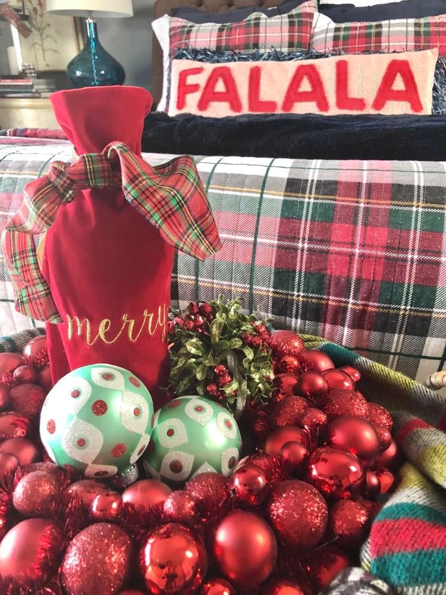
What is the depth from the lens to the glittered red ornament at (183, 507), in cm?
40.0
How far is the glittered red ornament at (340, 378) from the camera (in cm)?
60.5
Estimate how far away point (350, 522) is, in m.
0.414
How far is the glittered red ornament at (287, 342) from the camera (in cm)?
67.0
